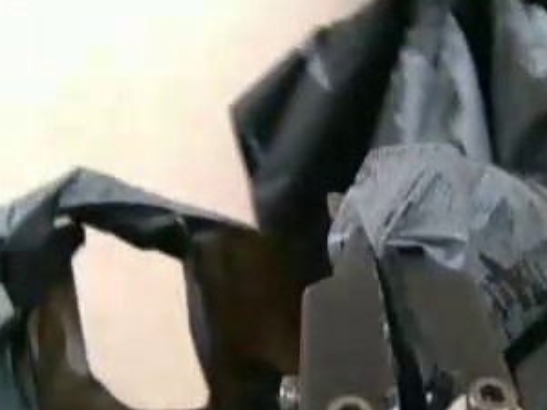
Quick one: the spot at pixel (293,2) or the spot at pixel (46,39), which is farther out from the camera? spot at pixel (46,39)
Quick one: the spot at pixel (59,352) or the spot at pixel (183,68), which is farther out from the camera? spot at pixel (183,68)
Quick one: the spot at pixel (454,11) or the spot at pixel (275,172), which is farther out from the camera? spot at pixel (275,172)
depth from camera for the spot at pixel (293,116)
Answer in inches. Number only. 15.4
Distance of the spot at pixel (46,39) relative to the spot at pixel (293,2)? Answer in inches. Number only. 9.9
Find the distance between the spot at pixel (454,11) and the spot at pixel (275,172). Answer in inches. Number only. 5.4
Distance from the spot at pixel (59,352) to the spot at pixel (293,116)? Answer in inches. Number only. 8.1
